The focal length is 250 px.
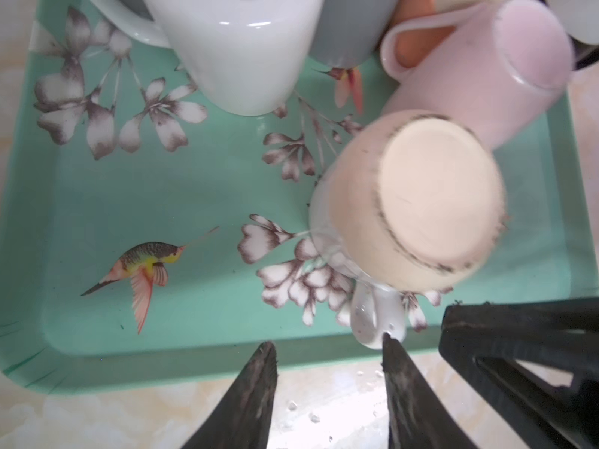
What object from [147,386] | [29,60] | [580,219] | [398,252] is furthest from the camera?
[580,219]

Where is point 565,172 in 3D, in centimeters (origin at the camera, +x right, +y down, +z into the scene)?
(28.2, -5.1, 23.4)

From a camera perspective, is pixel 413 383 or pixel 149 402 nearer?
pixel 413 383

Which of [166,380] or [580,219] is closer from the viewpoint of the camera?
[166,380]

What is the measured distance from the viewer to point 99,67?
0.601 feet

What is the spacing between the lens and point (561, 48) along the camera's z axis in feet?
0.377

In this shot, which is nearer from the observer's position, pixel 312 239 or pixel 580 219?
pixel 312 239

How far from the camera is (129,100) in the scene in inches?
7.22

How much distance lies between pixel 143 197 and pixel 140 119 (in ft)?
0.168

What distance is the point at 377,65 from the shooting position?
0.700 feet

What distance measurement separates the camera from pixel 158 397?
0.562 ft

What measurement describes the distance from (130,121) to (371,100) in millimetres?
182

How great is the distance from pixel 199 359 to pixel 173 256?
64 millimetres

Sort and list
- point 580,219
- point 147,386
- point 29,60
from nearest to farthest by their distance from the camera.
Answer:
point 147,386
point 29,60
point 580,219

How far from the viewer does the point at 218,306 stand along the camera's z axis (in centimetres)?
17.8

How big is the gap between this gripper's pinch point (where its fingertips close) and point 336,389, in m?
0.111

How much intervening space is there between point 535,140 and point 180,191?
334mm

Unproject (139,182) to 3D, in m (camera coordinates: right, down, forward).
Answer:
(-0.105, -0.027, 0.179)

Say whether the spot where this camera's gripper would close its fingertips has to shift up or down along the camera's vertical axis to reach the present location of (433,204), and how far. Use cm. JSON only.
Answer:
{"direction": "up", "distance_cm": 5.6}

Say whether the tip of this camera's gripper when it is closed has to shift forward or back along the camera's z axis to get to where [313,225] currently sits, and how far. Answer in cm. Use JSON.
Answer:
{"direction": "forward", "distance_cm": 8.2}

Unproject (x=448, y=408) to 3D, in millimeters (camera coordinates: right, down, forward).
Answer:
(120, 138, 194)

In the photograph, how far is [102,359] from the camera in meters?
0.166

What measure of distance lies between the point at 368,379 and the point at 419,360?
0.146 feet

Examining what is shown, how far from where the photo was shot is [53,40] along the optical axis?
18.1 cm

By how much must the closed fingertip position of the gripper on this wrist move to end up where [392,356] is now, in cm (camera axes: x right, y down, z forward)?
(2.1, -0.6, -1.3)

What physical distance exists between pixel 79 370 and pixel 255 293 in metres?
0.101

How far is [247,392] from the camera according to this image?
7.2 centimetres
